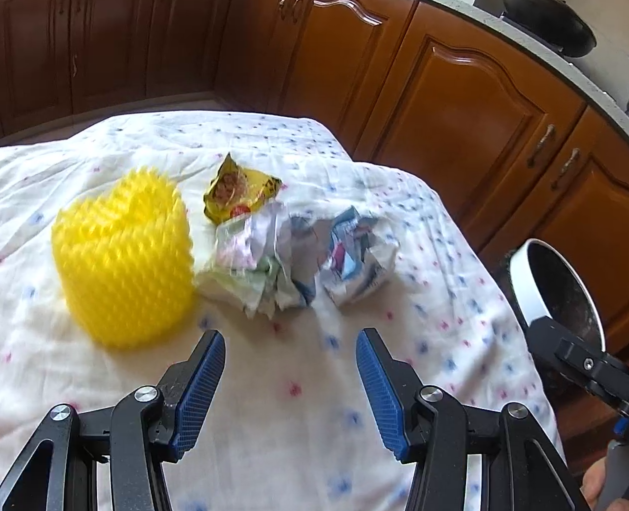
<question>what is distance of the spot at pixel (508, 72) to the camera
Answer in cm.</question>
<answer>The camera is 45.9 centimetres from the spot at pixel (508, 72).</answer>
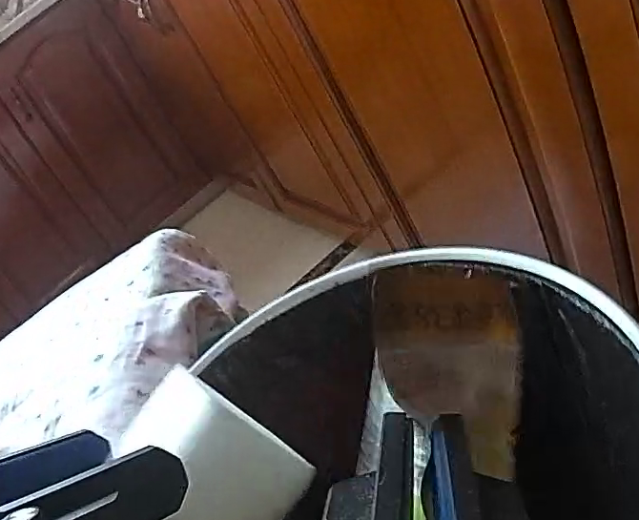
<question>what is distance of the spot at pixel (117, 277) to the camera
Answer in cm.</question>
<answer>The camera is 57.6 centimetres from the spot at pixel (117, 277).</answer>
